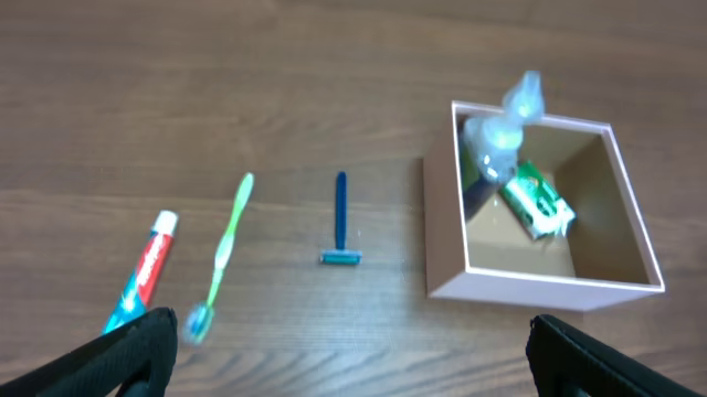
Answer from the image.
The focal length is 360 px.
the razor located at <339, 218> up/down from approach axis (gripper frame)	down: 12.8 cm
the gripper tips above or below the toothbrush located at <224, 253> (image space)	below
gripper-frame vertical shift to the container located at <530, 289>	down: 14.8 cm
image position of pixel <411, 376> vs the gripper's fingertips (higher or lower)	lower
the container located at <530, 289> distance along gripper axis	19.0 cm
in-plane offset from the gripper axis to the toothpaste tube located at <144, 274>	left: 20.1 cm and down: 14.2 cm
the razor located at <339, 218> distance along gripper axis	28.8 cm
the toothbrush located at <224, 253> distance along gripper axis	24.1 cm
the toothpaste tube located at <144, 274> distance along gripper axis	20.3 cm
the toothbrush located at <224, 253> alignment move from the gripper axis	left: 13.6 cm and down: 14.3 cm
